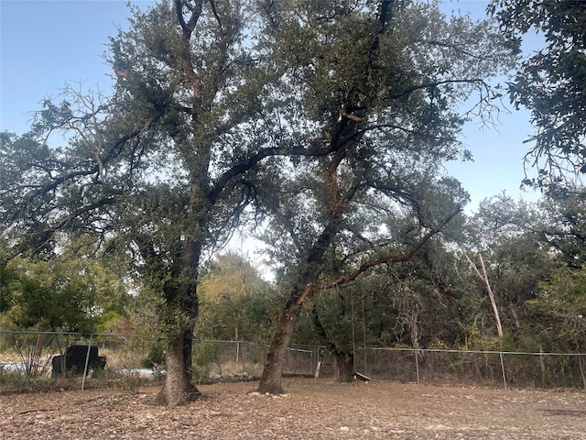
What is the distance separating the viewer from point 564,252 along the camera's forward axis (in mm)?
19672

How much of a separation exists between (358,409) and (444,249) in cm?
630

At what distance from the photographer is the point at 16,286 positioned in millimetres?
11211

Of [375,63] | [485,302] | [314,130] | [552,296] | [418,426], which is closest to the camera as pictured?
[418,426]

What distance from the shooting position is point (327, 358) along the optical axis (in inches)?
859

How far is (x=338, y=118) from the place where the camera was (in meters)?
10.8

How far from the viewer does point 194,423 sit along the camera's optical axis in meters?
7.50

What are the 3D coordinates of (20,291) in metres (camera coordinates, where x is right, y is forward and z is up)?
(-7.07, 11.80, -1.84)

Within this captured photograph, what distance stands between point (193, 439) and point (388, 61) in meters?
7.80

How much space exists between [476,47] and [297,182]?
5.68 metres

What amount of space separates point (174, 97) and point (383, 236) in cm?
746

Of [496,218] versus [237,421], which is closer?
[237,421]

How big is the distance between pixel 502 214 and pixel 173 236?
19883 millimetres

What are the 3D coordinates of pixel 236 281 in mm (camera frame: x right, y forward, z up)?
(-3852, 31109, -4228)

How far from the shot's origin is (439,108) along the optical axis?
10859mm

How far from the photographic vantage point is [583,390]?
52.4 feet

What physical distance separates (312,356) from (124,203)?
47.6 ft

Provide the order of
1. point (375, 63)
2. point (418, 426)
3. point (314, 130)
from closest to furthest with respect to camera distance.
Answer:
point (418, 426)
point (375, 63)
point (314, 130)

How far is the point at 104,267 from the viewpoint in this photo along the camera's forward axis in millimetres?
9523

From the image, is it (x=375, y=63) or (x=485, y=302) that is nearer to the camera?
(x=375, y=63)

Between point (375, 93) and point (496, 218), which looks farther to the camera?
point (496, 218)

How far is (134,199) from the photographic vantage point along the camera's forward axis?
946cm

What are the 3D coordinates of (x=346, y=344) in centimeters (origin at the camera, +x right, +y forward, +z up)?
(226, 1917, -523)
